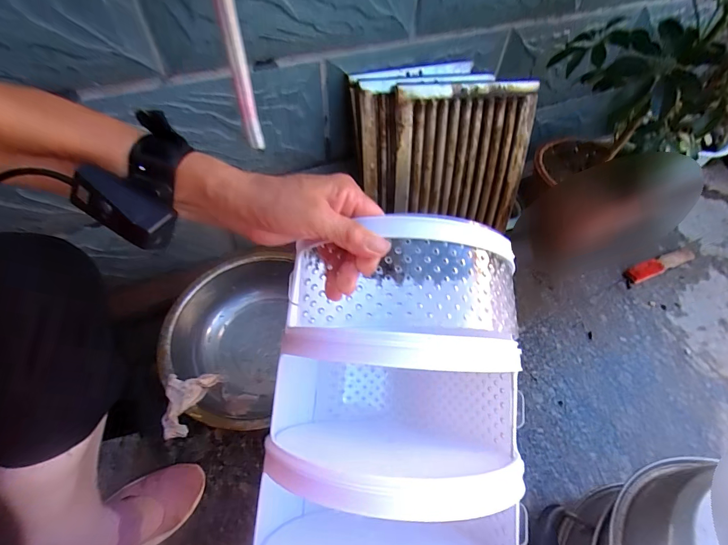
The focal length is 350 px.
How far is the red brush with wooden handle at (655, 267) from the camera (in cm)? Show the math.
Endpoints: (625, 278), (692, 250)
Real size: about 18.2 cm
Size in the image = sqrt((692 - 625)^2 + (278 - 250)^2) = 73 px
Depth = focal length * real size / size in the image = 350 * 18.2 / 73 = 87.3 cm
